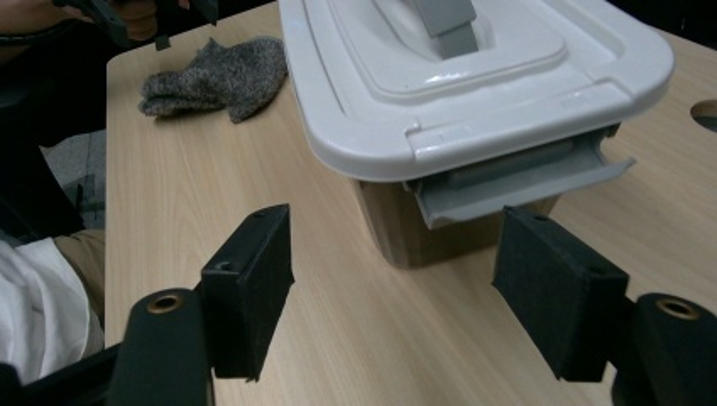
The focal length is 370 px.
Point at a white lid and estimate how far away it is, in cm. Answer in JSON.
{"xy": [411, 114], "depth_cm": 16.6}
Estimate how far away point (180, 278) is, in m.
0.283
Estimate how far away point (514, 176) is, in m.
0.170
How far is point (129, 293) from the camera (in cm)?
28.1
